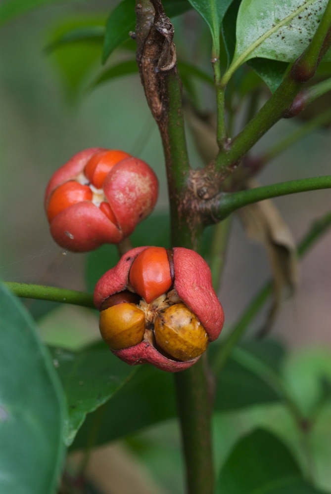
Operator: From the camera's point of view, is the brown dried leaf located at (x=275, y=249) more than 10 in away?
Robot: No
Operator: From the camera's point of view, is the green leaf located at (x=161, y=398) more than 10 in away?
Robot: No
Operator: From the camera's point of view, is the glossy green leaf located at (x=88, y=381) more than 2 in away?
Robot: Yes
Operator: From the camera's point of view, is the surface at (x=165, y=102) more than 7.7 in away?
Robot: No
Operator: From the camera's point of view, is the yellow-brown seed located at (x=180, y=333) more than 7.1 in away?
Robot: No
